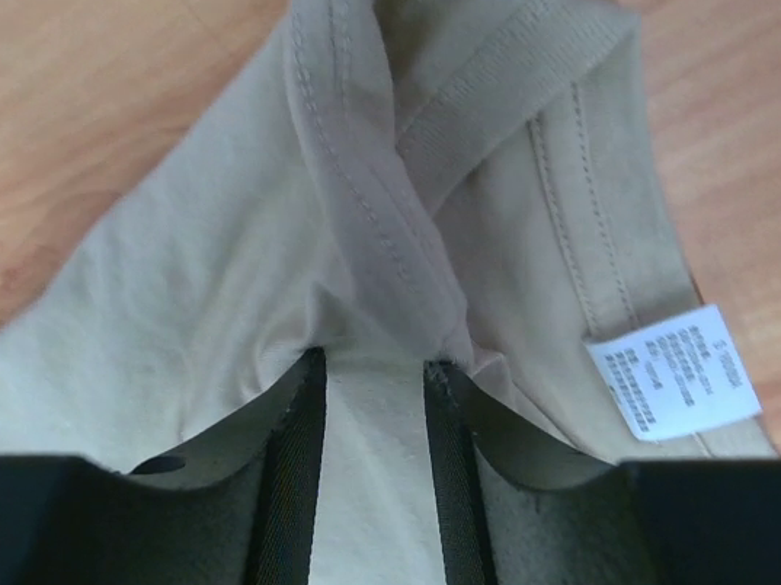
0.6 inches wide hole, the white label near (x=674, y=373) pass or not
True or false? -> false
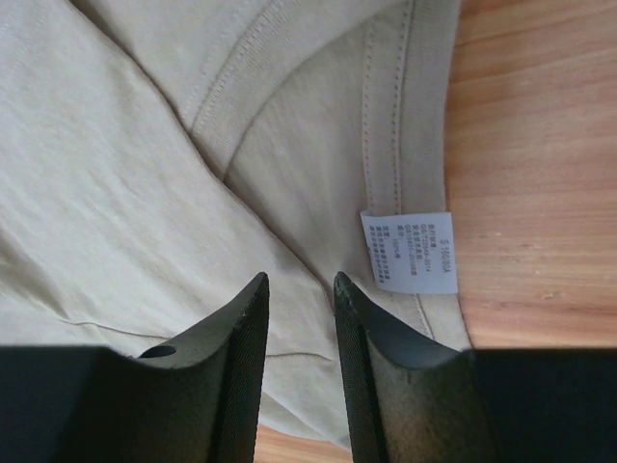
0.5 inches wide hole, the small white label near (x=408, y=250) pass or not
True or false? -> false
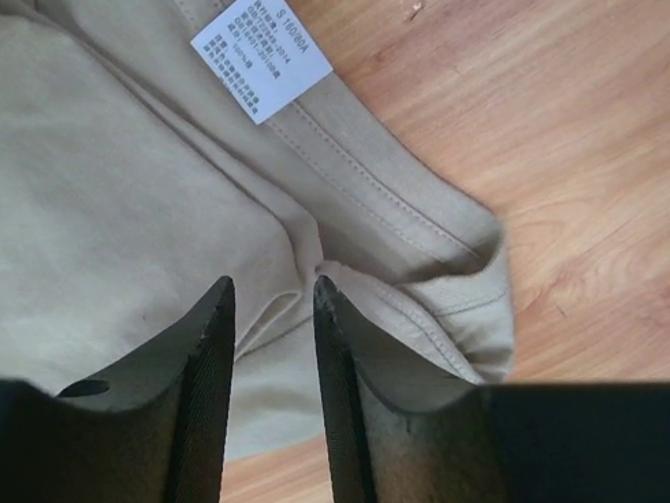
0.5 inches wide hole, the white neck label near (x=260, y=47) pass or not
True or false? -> false
